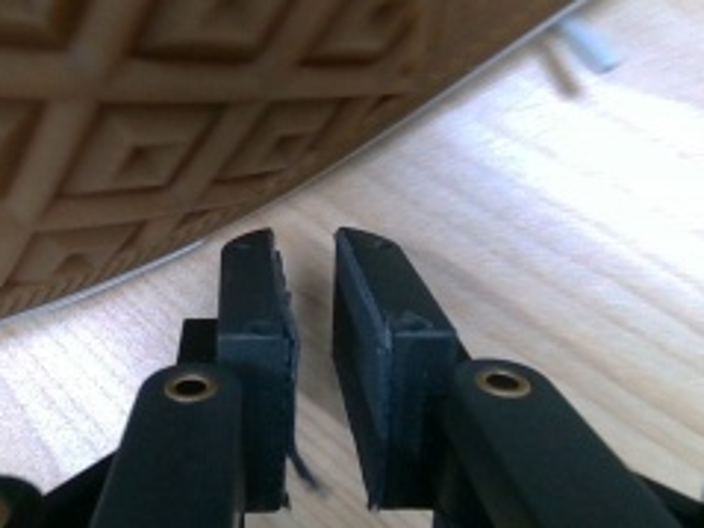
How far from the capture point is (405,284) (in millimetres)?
81

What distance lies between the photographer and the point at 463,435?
68mm

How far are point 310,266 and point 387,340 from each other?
47 millimetres

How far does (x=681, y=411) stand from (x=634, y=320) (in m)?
0.02

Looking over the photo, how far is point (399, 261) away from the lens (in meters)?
0.09

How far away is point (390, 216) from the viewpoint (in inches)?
4.72

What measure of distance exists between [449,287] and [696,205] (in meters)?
0.05

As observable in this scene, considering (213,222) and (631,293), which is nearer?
(213,222)

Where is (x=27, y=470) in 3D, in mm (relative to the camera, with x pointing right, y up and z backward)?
(-59, -38, -110)

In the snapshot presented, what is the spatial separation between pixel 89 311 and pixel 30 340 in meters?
0.01

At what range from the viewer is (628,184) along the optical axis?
124 millimetres

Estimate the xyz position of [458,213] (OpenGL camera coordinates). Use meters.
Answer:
(0.019, 0.009, -0.121)

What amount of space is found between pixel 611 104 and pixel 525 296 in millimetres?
39

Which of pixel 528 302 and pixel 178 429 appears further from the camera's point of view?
pixel 528 302

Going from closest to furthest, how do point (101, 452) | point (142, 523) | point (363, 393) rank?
point (142, 523)
point (363, 393)
point (101, 452)

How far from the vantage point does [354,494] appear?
11.6 cm

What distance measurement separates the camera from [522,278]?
0.12 m

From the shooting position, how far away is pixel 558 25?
0.12 metres

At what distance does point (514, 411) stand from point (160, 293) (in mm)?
70

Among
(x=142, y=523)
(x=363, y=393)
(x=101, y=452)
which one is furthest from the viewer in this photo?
(x=101, y=452)

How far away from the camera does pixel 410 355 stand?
0.237 feet

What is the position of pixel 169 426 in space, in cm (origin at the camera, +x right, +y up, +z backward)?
(-1.8, -1.6, -6.1)

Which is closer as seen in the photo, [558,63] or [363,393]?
[363,393]
